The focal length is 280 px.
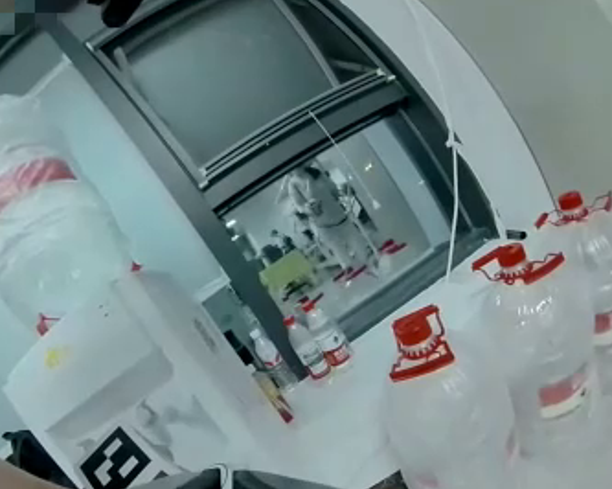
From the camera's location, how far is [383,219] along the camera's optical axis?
165.5 cm

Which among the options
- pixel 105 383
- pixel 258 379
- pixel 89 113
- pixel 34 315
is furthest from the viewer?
pixel 89 113

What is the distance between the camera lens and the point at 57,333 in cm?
26.0

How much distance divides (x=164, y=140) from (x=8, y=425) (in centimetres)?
155.3

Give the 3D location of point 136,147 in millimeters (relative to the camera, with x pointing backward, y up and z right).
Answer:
(-970, 414, -621)

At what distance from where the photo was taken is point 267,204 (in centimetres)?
127.0

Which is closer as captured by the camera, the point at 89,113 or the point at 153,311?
the point at 153,311

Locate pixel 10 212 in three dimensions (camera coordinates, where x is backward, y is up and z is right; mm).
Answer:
(-295, 91, -450)

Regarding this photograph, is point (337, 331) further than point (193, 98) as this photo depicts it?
No

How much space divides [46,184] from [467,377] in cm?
78.3

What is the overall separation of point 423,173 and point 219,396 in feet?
4.45

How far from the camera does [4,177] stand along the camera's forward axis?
301mm

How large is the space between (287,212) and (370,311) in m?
0.61

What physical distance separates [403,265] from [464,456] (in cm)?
125.9

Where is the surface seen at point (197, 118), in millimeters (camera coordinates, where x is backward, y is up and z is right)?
(-1096, 538, -410)

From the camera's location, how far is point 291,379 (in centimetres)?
85.9

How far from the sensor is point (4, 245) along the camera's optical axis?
28.4 centimetres

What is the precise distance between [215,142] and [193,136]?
0.300 feet

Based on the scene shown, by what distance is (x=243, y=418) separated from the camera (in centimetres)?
31.6

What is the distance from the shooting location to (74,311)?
0.27 m

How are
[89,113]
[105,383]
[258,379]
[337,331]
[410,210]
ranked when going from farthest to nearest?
[410,210] > [89,113] > [337,331] > [258,379] > [105,383]

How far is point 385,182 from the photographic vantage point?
5.396 feet

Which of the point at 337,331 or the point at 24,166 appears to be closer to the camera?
the point at 24,166
